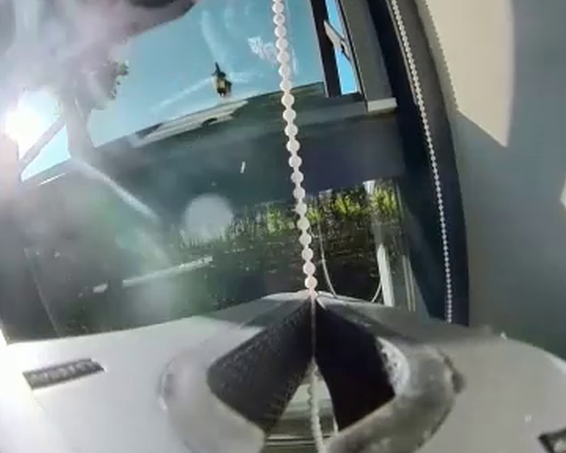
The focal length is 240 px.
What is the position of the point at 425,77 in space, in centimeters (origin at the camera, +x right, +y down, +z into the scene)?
(13.6, -13.9, 17.3)

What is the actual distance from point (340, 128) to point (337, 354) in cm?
21.5

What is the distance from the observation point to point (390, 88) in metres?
0.203

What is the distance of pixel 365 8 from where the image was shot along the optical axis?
0.182m

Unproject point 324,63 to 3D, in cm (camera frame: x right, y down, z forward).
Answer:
(9.1, -38.3, 46.9)

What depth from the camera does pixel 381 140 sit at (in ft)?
0.770

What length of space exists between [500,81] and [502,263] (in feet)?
0.492

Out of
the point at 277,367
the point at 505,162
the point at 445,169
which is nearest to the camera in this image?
the point at 277,367

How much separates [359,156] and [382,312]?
0.192 metres

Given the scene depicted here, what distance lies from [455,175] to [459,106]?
68mm

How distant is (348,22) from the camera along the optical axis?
191mm

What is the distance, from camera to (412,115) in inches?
7.70

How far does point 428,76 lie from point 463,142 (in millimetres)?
74

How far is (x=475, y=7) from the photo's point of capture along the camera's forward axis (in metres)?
0.088

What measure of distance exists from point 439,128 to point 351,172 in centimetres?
10.3

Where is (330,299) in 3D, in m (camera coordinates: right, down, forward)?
(0.021, 0.033, 0.105)

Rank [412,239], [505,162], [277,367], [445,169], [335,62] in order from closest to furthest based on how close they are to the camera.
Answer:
[277,367], [505,162], [445,169], [412,239], [335,62]

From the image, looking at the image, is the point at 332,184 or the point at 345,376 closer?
the point at 345,376

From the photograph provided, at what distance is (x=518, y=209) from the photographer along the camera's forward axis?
125 millimetres

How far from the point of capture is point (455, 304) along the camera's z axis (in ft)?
0.736

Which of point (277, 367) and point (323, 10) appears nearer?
point (277, 367)

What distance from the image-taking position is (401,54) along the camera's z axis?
174 mm

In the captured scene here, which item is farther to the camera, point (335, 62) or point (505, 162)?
point (335, 62)
